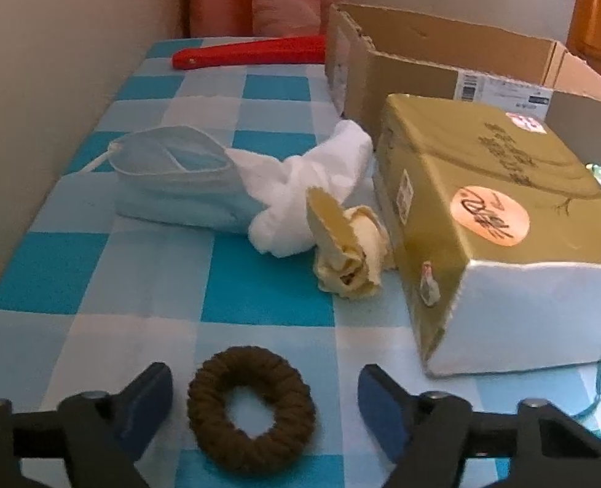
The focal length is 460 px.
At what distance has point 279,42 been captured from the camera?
0.423 meters

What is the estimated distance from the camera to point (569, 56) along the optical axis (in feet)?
1.124

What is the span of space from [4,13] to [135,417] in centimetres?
20.3

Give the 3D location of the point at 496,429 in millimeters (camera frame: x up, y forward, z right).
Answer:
(-39, 86, 43)

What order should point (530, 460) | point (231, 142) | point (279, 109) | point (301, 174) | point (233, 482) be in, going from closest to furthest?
point (530, 460)
point (233, 482)
point (301, 174)
point (231, 142)
point (279, 109)

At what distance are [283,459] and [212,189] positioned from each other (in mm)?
112

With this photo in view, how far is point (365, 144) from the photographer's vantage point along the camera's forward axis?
224 millimetres

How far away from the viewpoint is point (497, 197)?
0.153 meters

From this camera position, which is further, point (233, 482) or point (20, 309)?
point (20, 309)

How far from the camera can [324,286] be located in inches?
7.46

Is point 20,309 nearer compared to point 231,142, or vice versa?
point 20,309

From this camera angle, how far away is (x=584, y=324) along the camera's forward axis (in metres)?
0.151

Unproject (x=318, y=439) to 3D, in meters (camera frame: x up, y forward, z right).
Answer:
(-0.066, 0.144, 0.007)

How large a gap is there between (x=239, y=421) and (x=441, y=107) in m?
0.170

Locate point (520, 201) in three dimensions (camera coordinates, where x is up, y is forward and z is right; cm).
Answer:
(1.6, 15.4, 8.1)

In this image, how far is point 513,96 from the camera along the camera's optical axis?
0.865ft

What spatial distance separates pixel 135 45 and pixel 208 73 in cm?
8.4

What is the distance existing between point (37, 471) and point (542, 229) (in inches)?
7.43

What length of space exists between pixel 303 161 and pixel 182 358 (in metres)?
0.092

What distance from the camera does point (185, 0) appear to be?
584mm

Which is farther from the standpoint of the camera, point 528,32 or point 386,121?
point 528,32

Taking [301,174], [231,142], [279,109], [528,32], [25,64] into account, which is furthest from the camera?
[528,32]

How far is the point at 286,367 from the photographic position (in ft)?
0.489
